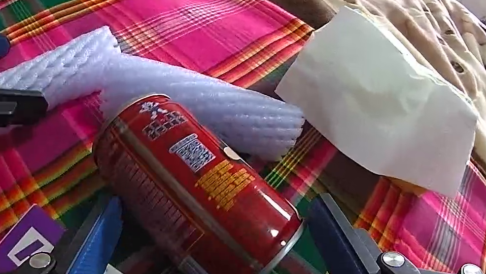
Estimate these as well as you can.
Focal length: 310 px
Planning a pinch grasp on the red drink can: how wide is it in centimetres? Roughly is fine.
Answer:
5
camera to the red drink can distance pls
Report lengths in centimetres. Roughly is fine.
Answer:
11
